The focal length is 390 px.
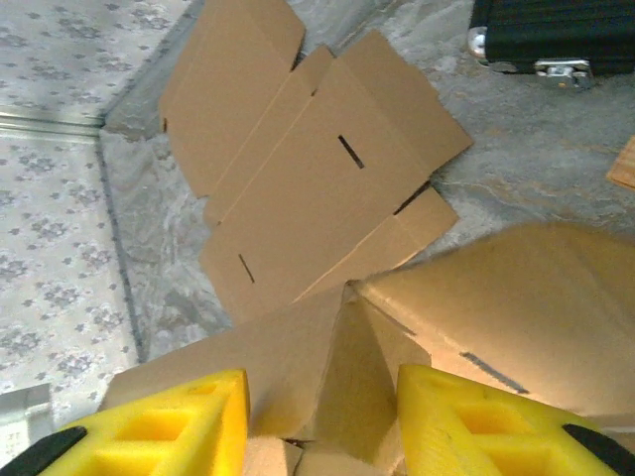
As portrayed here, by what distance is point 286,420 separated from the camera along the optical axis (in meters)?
0.09

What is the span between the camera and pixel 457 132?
291 millimetres

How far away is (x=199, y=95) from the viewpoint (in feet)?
1.59

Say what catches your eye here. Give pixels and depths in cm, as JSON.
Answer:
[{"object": "flat cardboard sheet", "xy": [308, 169], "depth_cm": 38.4}]

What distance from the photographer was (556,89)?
0.26 m

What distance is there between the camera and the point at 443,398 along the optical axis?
7.3cm

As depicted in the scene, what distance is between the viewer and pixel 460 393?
0.245 ft

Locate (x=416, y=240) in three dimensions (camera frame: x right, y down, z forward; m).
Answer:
(0.081, 0.002, 0.323)

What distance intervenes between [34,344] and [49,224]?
0.20 meters

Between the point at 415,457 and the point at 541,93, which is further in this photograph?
the point at 541,93

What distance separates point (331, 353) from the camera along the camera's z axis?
0.331ft

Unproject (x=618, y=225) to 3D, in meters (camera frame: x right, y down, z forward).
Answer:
(0.188, -0.008, 0.241)

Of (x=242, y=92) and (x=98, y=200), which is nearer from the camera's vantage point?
(x=242, y=92)

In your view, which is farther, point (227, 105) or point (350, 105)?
point (227, 105)

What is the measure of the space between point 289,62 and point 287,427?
0.37m

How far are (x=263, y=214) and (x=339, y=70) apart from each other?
17.2 cm

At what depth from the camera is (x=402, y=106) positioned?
306mm

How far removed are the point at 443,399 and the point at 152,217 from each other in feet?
2.00
